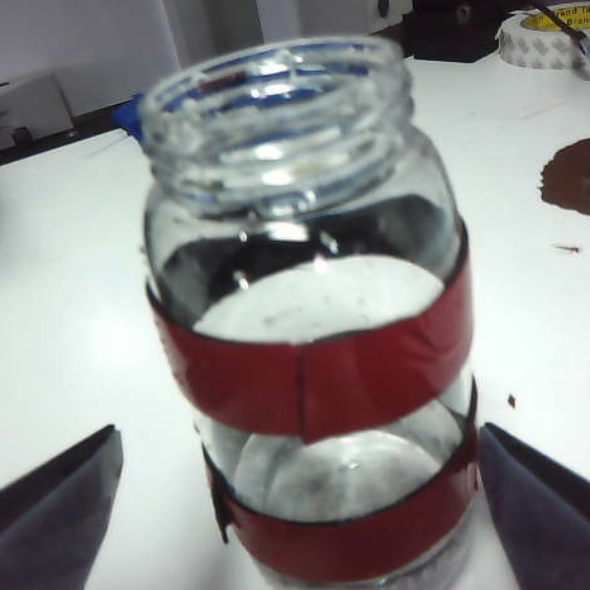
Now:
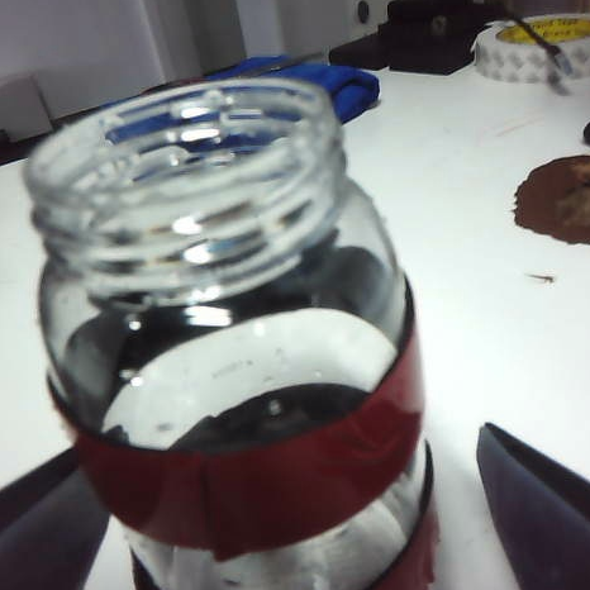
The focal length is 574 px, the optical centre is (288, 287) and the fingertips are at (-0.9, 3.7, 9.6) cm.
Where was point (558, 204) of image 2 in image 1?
[583, 181]
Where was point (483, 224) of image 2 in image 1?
[509, 201]
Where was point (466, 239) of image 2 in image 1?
[493, 215]
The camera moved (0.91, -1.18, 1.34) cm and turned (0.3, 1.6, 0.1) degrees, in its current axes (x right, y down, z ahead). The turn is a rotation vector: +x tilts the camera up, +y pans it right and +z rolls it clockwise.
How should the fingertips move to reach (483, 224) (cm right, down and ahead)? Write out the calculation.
Match in image 1: (509, 201)
Lens distortion: small
Without the rotation = (509, 201) rotated by (-0.3, -1.6, -0.1) degrees = (490, 205)
Parallax in y = 205 − 224 = -19 px
Pixels from centre = 205 − 287 = -82 px
Depth = (focal length × move down − pixels from centre × move ahead) / parallax = (574 × (-1.18) − (-82) × 1.34) / (-19) = (-677.32 − (-109.88)) / (-19) = -567.44 / (-19) = 29.9 cm
Right of the camera = (x − centre x) × depth / focal length = (483 − 288) × 29.9 / 574 = 10.2 cm
Down from the camera = (y − centre y) × depth / focal length = (224 − 287) × 29.9 / 574 = -3.3 cm
Offset = (right, down, depth) − fingertips = (10.2, -3.3, 29.9) − (-0.9, 3.7, 9.6) = (11.1, -7.0, 20.3) cm
Between the fingers? no
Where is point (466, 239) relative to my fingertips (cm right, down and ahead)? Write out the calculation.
Match in image 1: (493, 215)
Lens distortion: small
Without the rotation = (493, 215) rotated by (-0.3, -1.6, -0.1) degrees = (475, 218)
Parallax in y = 218 − 239 = -21 px
Pixels from centre = 218 − 287 = -69 px
Depth = (focal length × move down − pixels from centre × move ahead) / parallax = (574 × (-1.18) − (-69) × 1.34) / (-21) = (-677.32 − (-92.46)) / (-21) = -584.86 / (-21) = 27.9 cm
Right of the camera = (x − centre x) × depth / focal length = (466 − 288) × 27.9 / 574 = 8.7 cm
Down from the camera = (y − centre y) × depth / focal length = (239 − 287) × 27.9 / 574 = -2.3 cm
Offset = (right, down, depth) − fingertips = (8.7, -2.3, 27.9) − (-0.9, 3.7, 9.6) = (9.6, -6.0, 18.3) cm
Between the fingers? no
